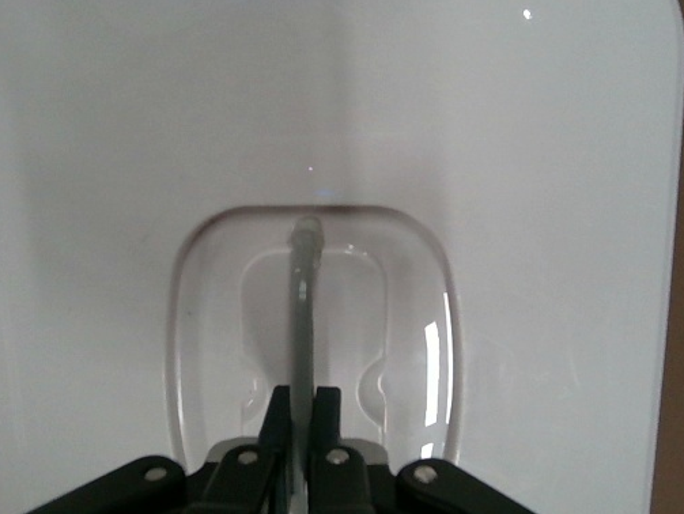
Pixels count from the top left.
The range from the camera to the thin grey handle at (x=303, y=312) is 167 millimetres.
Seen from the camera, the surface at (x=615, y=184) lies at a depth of 163 millimetres.
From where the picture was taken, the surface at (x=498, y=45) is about 157 millimetres away.
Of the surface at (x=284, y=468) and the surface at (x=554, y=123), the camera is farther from the surface at (x=554, y=123).
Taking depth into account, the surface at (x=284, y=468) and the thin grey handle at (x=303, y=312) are 51 millimetres apart.
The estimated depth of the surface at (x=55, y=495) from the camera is 183 millimetres.
